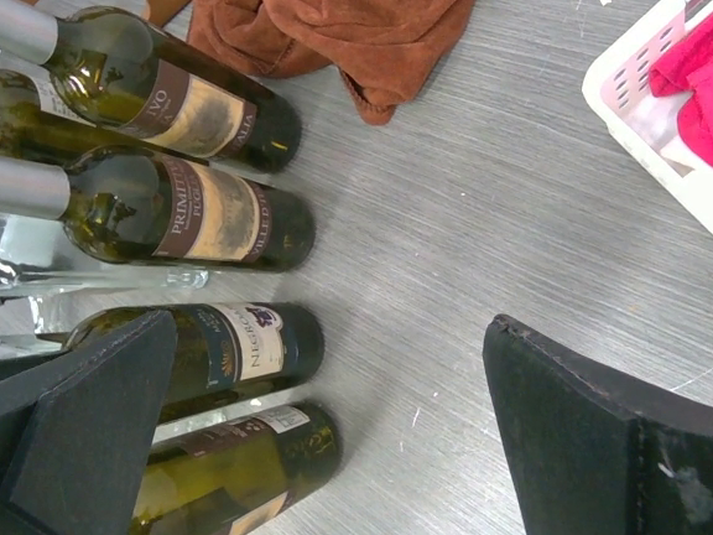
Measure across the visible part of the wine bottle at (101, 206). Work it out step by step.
Real size ≈ 6.6 cm
Opposite edges: (99, 258), (105, 146)
Size in the image = √((105 - 99)² + (258 - 146)²) = 112 px
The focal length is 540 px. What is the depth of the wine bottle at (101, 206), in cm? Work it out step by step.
Depth = focal length · real size / size in the image = 540 · 6.6 / 112 = 31.8 cm
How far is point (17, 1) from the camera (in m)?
0.275
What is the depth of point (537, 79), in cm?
38.5
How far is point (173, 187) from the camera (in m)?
0.321
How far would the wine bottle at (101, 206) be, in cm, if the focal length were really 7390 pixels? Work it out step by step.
Depth = focal length · real size / size in the image = 7390 · 6.6 / 112 = 435.5 cm
